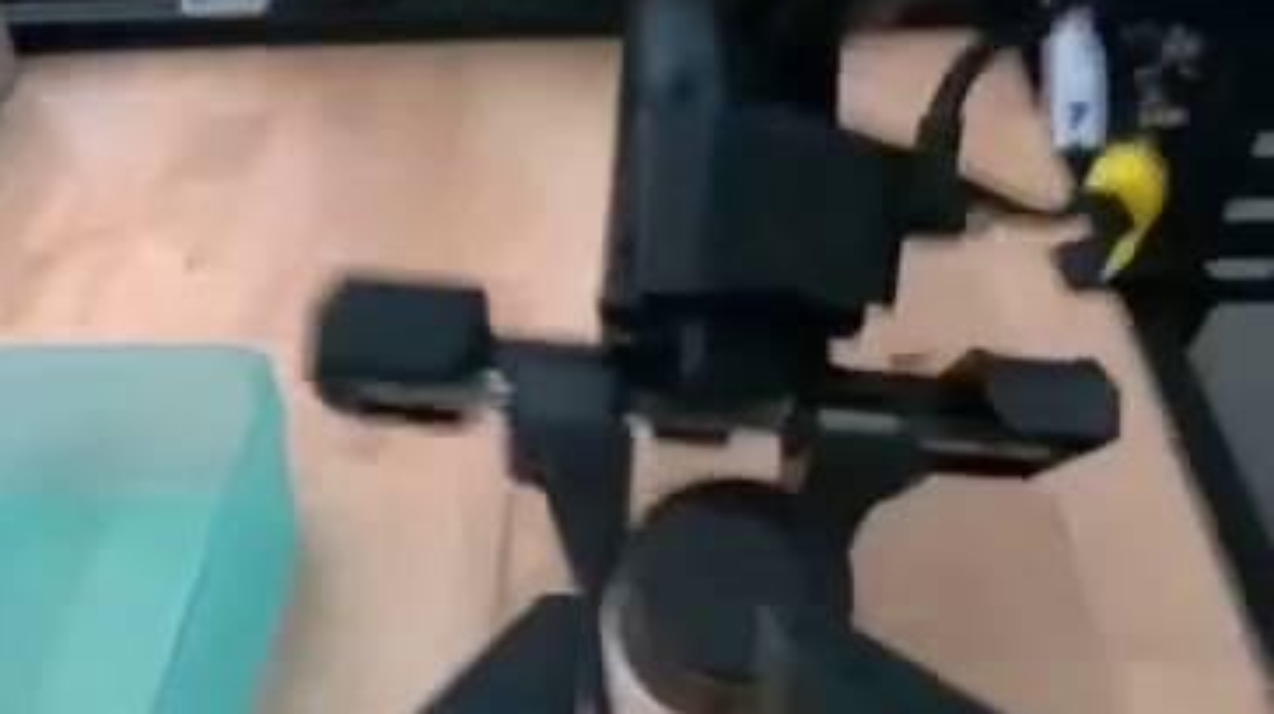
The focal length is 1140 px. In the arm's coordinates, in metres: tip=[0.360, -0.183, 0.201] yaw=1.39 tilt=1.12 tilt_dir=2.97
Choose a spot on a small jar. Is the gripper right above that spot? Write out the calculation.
Small jar: at (705, 579)
Where the gripper would land: below the picture
Error right in the picture ~ 0.019 m
Error up in the picture ~ 0.080 m
Picture right, in the arm's axes = (cos(yaw), sin(yaw)) = (cos(1.39), sin(1.39)) = (0.180, 0.984)
Picture up, in the arm's axes = (-sin(yaw), cos(yaw)) = (-0.984, 0.180)
Move = error right * picture right + error up * picture up = 0.019 * (0.180, 0.984) + 0.080 * (-0.984, 0.180) = (-0.075, 0.033) m
New position = tip + move = (0.360, -0.183) + (-0.075, 0.033) = (0.285, -0.150) m
Distance to move = sqrt((-0.075)**2 + 0.033**2) = 0.082 m
Lined up (within 0.02 m)? 0.082 >= 0.02, so no
